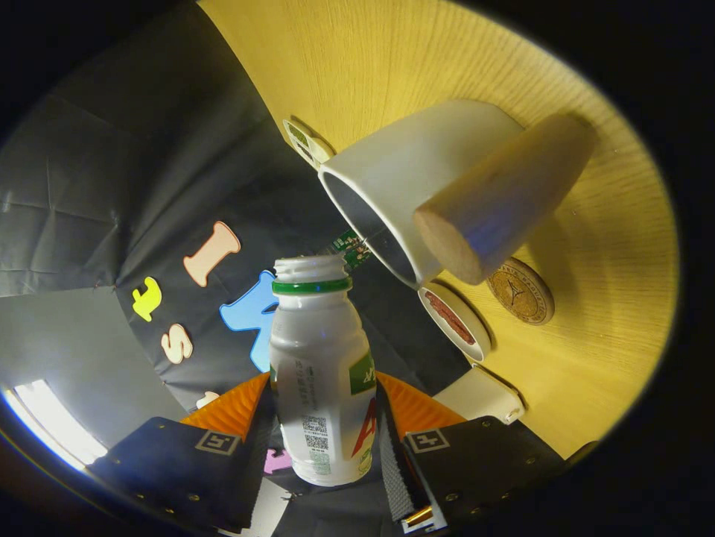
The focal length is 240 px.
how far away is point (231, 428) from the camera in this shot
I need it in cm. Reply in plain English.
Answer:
Point (231, 428) is at a depth of 6.5 centimeters.
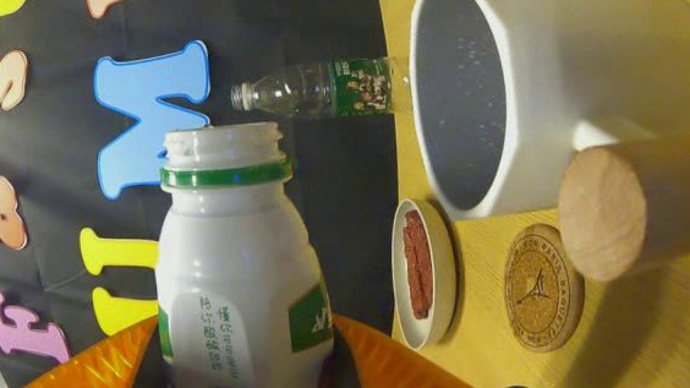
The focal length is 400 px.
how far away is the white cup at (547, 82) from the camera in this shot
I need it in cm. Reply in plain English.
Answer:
The white cup at (547, 82) is at a depth of 8.5 centimeters.
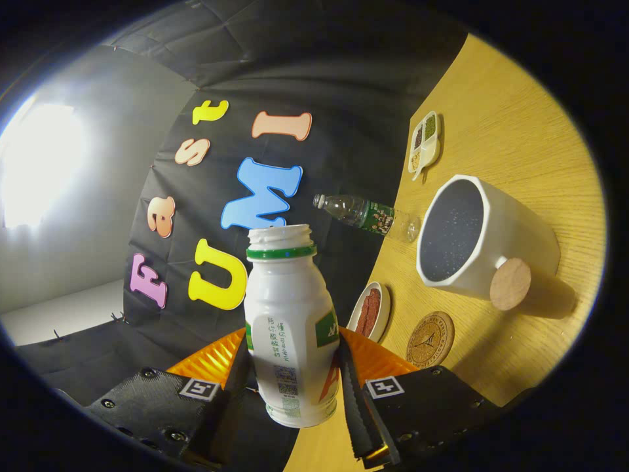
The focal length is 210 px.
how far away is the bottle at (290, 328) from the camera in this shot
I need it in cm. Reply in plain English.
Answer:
The bottle at (290, 328) is at a depth of 9.3 centimeters.
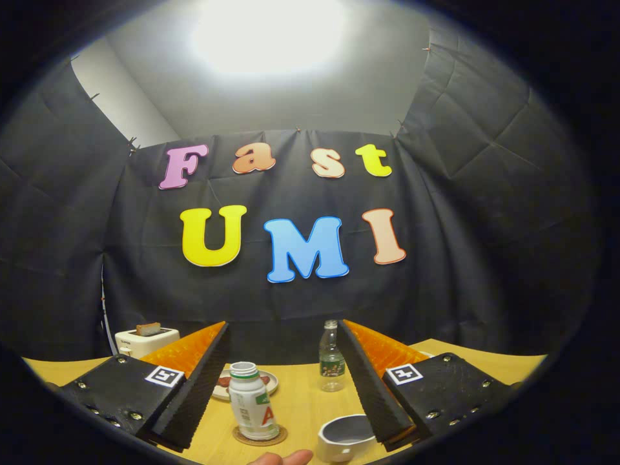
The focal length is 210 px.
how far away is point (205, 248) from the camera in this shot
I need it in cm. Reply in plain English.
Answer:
Point (205, 248) is at a depth of 76.7 centimeters.
